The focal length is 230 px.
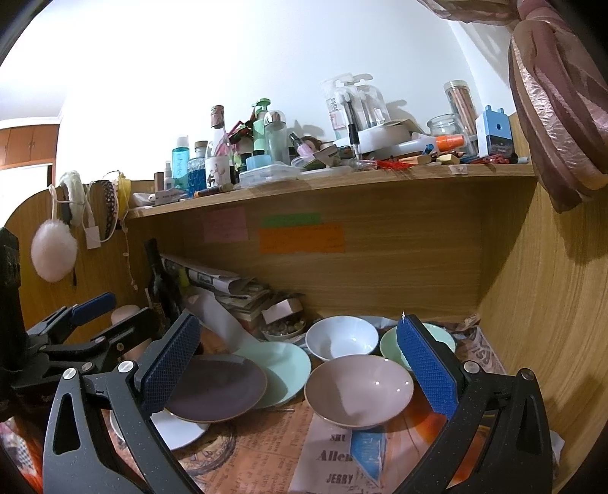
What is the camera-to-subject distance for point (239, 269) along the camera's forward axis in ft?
2.013

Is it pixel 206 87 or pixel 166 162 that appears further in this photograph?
pixel 206 87

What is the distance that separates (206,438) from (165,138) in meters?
0.806

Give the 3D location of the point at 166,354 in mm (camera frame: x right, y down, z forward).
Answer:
(-51, 40, 75)

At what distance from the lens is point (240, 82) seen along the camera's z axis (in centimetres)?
49.6

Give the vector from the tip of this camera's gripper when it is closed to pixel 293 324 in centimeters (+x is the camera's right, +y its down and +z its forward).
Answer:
(-1.1, 13.0, 38.6)

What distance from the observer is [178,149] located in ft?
1.525

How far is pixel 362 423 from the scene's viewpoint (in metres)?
0.260

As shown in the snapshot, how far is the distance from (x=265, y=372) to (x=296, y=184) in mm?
318

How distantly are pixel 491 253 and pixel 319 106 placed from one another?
482 mm

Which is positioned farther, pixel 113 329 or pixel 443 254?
pixel 443 254

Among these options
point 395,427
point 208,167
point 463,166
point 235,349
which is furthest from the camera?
point 235,349

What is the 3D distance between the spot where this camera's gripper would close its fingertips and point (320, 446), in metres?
0.249

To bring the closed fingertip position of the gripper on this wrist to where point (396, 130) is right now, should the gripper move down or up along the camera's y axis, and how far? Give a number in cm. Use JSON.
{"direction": "up", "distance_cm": 21.5}

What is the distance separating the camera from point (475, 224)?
0.387 m

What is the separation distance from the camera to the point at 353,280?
0.514 m

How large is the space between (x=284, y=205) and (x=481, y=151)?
420 millimetres

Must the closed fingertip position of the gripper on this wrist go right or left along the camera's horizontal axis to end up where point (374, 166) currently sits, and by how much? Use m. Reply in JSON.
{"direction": "right", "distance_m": 0.093}

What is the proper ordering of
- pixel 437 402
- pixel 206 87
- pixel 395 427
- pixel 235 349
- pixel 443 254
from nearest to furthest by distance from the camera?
pixel 437 402
pixel 395 427
pixel 443 254
pixel 235 349
pixel 206 87

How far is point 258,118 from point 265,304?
0.414 metres

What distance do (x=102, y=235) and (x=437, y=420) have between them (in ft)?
2.286

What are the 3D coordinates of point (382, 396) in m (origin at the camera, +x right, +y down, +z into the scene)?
(0.136, 0.232, 0.305)

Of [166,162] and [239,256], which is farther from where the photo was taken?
[239,256]

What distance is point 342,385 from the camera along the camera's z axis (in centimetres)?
34.0

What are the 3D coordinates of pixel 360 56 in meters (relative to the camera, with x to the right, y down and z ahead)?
(0.146, -0.452, 0.391)

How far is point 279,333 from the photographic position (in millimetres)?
493

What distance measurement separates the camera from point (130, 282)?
0.457 metres
